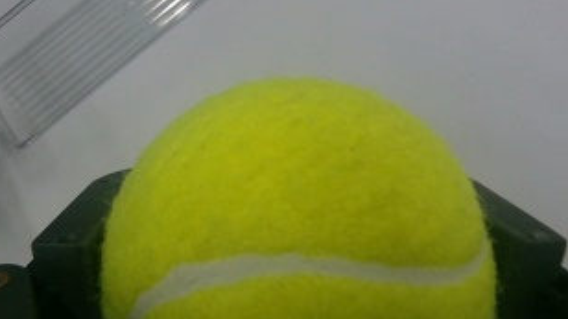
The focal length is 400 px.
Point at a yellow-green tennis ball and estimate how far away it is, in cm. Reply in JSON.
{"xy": [297, 273], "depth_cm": 5.6}
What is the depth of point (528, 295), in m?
0.075
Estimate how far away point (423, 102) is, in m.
0.212
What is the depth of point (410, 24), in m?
0.233
